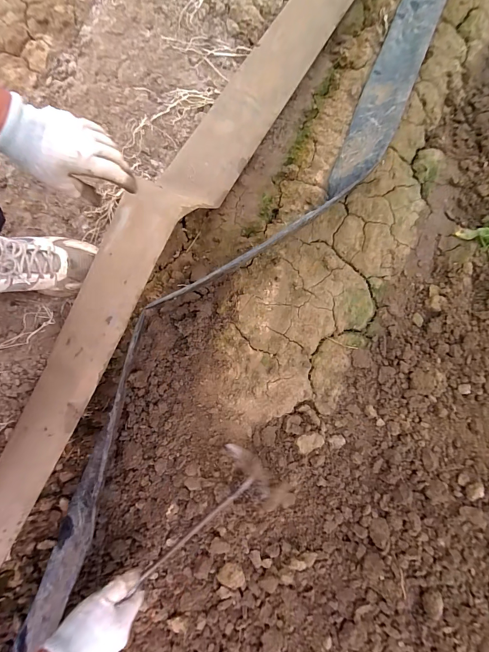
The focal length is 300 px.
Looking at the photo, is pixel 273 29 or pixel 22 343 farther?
pixel 273 29

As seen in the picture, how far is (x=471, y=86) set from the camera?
29.77 inches

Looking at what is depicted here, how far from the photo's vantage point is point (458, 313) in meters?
0.61

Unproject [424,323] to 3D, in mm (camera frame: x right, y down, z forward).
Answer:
(367, -2, 617)

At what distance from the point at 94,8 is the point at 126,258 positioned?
64.8cm

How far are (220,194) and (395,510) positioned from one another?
66.4 centimetres

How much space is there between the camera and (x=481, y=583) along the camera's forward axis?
0.49 meters

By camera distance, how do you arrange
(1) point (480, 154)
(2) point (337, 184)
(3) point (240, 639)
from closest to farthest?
(3) point (240, 639)
(2) point (337, 184)
(1) point (480, 154)

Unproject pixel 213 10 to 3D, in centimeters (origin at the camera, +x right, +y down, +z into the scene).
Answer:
(-6.4, -64.7, 64.3)

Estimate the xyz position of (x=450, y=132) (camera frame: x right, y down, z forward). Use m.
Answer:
(0.483, -0.452, 0.732)

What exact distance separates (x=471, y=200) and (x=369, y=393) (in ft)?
1.62

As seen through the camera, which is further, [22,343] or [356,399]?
[356,399]

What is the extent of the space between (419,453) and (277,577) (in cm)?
33.3

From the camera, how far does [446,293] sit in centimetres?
62.2

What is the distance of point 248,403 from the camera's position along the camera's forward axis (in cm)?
54.5

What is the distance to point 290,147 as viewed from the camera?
25.08 inches

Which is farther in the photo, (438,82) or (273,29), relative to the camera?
(438,82)

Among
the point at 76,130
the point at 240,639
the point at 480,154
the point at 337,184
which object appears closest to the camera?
the point at 76,130

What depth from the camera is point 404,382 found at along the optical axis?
1.924ft

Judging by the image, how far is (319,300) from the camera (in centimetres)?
60.5

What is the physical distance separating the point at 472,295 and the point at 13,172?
36.17 inches

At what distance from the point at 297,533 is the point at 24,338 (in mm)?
583

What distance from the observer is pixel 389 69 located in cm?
69.3
